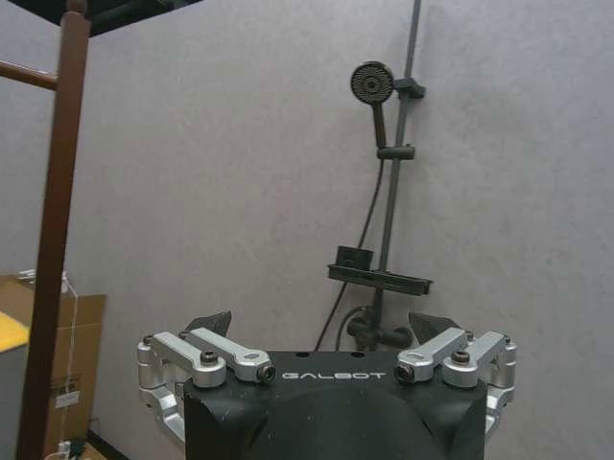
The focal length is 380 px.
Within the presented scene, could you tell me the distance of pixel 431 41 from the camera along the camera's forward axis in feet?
3.637

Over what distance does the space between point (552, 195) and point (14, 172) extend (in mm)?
2193

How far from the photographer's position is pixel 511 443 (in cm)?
93.8

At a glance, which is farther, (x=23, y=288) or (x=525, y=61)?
(x=23, y=288)

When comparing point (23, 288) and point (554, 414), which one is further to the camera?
point (23, 288)

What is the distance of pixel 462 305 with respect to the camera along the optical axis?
101.8 centimetres

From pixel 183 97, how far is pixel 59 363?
53.74 inches

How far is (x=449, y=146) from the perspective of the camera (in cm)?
106.3

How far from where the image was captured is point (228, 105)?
1.541 m

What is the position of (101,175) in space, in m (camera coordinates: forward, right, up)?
(2.013, -1.089, 0.311)

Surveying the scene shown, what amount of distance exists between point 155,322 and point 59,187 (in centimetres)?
124.7

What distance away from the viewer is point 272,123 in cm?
140.8

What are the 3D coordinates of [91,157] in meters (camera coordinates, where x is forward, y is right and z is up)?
(2.075, -1.177, 0.422)

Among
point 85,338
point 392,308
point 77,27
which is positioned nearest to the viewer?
point 77,27

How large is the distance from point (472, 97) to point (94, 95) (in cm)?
201.1

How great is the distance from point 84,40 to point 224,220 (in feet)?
3.121

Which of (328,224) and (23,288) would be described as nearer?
(328,224)

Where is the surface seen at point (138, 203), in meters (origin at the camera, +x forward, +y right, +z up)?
(1.837, -0.808, 0.147)

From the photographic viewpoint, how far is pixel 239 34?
153.5cm

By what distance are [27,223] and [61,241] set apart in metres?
1.584

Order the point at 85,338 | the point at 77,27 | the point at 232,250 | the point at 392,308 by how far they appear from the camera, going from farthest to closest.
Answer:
the point at 85,338 → the point at 232,250 → the point at 392,308 → the point at 77,27

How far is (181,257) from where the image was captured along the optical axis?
5.377 ft

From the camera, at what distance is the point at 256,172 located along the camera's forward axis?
1434 mm
